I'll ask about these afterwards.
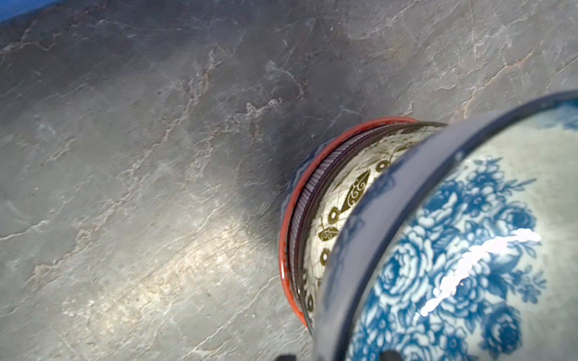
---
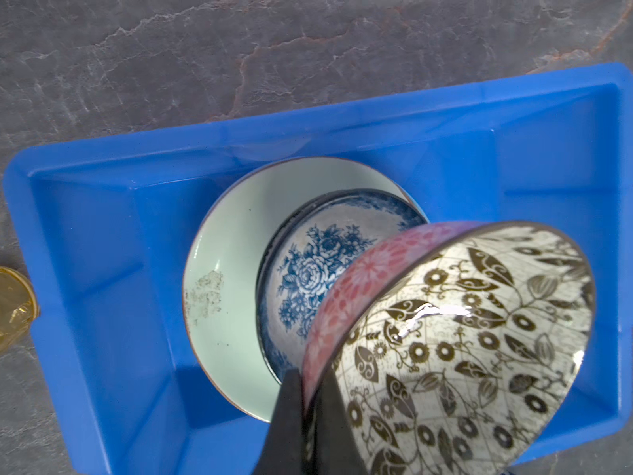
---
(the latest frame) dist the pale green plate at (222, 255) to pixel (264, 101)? about 5 in
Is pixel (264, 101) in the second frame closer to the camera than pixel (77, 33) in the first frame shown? no
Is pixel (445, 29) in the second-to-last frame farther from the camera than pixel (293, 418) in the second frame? yes
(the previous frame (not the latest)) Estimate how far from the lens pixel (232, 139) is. about 9 in
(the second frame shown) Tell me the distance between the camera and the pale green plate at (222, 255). about 8 in
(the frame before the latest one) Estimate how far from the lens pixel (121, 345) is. about 9 in
